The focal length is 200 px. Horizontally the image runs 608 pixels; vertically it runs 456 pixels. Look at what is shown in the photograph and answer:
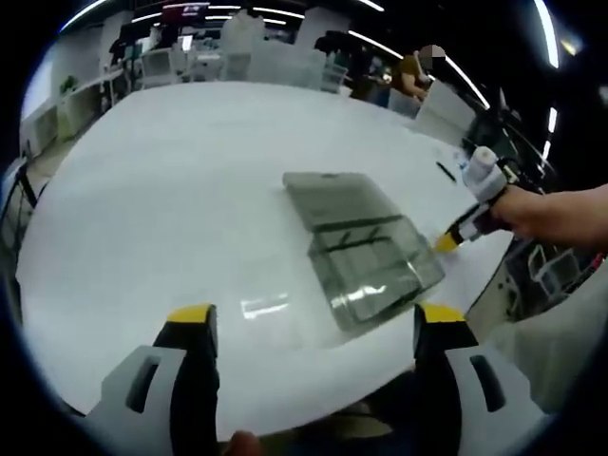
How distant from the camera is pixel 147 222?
0.690 ft

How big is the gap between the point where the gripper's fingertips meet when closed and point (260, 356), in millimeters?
102

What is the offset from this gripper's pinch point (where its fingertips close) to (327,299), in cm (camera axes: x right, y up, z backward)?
(1.8, -4.2, -9.6)

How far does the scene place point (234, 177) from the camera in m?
0.316

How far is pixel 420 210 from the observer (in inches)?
15.95

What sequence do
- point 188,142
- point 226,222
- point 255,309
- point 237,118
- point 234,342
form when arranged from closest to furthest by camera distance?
point 234,342, point 255,309, point 226,222, point 188,142, point 237,118

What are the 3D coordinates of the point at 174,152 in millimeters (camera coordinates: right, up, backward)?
(-283, 137, -320)

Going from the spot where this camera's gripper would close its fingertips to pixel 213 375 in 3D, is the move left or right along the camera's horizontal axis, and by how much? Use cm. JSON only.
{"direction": "left", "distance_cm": 4.3}

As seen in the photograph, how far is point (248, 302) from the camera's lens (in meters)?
0.193

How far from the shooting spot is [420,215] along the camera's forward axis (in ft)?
1.289

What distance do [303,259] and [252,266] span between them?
6.4 cm

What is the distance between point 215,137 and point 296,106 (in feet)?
1.265

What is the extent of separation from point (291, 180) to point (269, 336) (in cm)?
21.9

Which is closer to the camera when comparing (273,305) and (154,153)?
(273,305)

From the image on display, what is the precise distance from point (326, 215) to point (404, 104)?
1529 mm

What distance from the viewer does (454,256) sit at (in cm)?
33.5

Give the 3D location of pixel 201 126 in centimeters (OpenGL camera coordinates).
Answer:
(-28.1, 23.4, -41.1)

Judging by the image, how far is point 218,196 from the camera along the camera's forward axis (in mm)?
279

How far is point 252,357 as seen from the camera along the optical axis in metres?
0.155

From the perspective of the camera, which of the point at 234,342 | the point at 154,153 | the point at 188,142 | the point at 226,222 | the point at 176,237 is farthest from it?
the point at 188,142

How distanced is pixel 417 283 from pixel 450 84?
5.240 m

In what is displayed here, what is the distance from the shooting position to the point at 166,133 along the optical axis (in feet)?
1.182

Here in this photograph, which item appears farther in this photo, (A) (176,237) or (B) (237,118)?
(B) (237,118)

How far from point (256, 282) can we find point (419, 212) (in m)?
0.360

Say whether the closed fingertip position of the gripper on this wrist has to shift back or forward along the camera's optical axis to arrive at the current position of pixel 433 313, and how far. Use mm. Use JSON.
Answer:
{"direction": "back", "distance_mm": 38}

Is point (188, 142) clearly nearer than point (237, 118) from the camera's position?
Yes

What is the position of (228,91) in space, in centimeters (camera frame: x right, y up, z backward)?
(-35.3, 53.2, -65.6)
